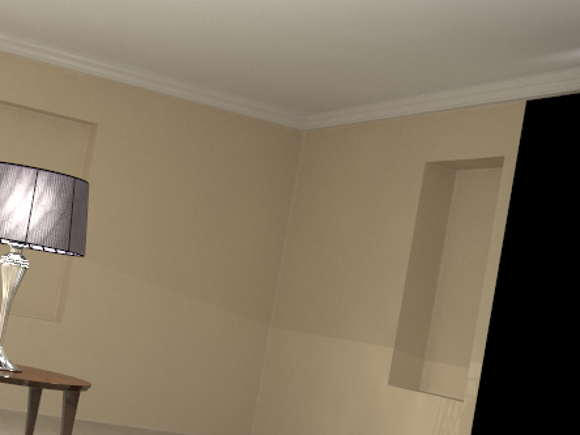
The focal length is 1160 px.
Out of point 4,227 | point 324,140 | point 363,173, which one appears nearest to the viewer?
point 4,227

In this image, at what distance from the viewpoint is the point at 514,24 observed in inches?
215

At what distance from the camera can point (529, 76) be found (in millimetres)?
6333

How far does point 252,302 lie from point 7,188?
178 inches

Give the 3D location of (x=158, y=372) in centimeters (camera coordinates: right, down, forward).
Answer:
(-89, 105, 778)

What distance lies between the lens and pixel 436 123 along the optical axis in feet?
23.0

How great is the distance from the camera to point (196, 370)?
7.92m

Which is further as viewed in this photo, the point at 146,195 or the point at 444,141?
the point at 146,195

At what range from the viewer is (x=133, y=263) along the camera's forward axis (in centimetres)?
769

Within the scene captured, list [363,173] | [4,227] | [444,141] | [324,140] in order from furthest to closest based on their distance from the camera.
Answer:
[324,140]
[363,173]
[444,141]
[4,227]

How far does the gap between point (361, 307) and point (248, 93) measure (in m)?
1.71

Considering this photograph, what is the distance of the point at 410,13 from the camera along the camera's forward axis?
5534mm

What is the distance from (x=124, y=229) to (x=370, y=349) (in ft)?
5.98

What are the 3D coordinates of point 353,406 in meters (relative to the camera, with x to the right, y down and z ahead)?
(0.38, 1.16, 7.14)

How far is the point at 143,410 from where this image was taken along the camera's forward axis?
772 cm

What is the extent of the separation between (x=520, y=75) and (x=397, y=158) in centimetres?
115

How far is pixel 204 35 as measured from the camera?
21.5 ft

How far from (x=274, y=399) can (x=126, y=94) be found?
90.8 inches

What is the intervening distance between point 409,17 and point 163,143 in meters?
2.65

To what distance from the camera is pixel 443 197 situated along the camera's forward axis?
7.09 m

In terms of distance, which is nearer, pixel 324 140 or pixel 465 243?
pixel 465 243

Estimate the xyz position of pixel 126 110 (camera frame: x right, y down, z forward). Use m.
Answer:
(-1.09, -0.71, 7.66)
